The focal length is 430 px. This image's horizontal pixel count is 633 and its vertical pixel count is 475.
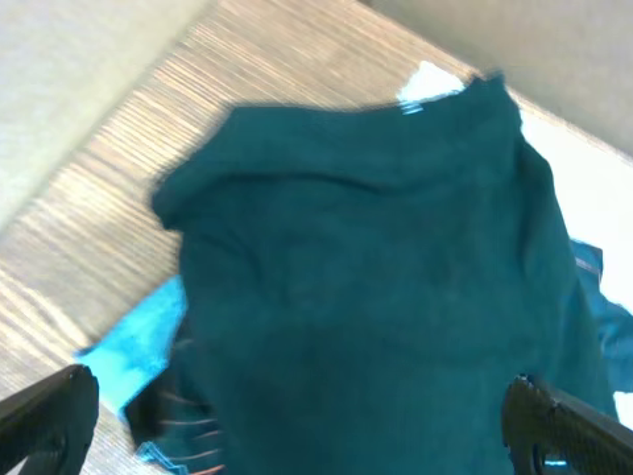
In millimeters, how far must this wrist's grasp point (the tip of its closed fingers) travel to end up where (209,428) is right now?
132

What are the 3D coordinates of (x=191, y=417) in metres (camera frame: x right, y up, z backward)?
(-0.060, -0.086, -0.203)

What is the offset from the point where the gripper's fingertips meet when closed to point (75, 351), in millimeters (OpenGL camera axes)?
(-174, -51, -215)

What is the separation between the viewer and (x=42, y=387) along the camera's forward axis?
7.7cm

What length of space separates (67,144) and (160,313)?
6.51 inches

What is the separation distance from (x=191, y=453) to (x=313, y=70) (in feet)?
1.063

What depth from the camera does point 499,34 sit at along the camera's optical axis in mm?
371

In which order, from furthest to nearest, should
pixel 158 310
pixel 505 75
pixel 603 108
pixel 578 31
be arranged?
pixel 505 75 → pixel 603 108 → pixel 578 31 → pixel 158 310

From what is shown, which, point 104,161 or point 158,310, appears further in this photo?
point 104,161

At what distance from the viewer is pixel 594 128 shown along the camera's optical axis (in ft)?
1.283

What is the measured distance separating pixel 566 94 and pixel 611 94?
0.034 metres

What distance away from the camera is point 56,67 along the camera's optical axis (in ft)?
0.957

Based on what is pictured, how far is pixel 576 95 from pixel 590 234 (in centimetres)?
12.0

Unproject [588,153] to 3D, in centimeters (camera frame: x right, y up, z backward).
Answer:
(24.5, 7.6, -39.1)

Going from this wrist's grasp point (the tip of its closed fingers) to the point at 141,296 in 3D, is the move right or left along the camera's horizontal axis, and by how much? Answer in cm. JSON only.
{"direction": "left", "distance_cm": 13.1}

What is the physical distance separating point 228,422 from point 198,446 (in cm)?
1.7

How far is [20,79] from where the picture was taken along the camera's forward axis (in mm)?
273

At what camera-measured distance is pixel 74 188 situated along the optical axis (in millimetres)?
343

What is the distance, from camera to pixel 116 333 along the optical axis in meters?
0.293

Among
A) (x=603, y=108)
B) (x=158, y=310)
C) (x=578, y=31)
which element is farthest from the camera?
(x=603, y=108)

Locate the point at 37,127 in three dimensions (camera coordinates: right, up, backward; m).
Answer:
(-0.205, 0.081, -0.306)

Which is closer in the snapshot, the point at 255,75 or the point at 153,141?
the point at 153,141

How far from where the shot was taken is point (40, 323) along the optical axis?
1.026ft

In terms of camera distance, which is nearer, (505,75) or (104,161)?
(104,161)

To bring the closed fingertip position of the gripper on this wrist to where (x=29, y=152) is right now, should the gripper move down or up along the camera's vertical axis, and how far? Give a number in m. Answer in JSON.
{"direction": "up", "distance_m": 0.098}

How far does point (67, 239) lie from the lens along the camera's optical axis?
0.332m

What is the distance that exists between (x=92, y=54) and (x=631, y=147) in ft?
1.497
